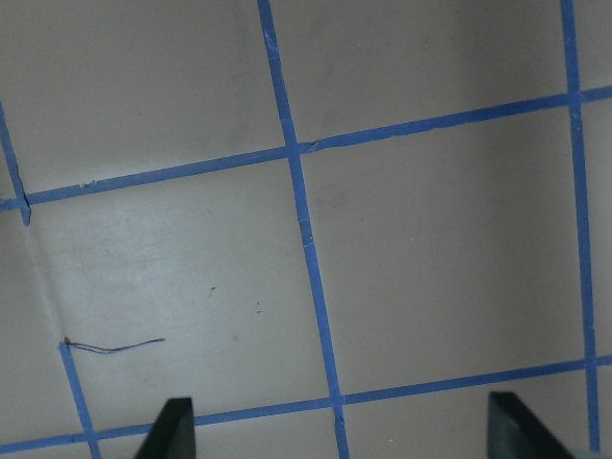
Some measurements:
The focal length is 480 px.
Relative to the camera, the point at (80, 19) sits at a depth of 15.6 inches.
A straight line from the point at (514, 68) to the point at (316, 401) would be 13.7 inches long.
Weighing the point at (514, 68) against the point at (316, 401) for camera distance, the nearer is the point at (514, 68).
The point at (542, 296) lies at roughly 17.2 inches from the camera.
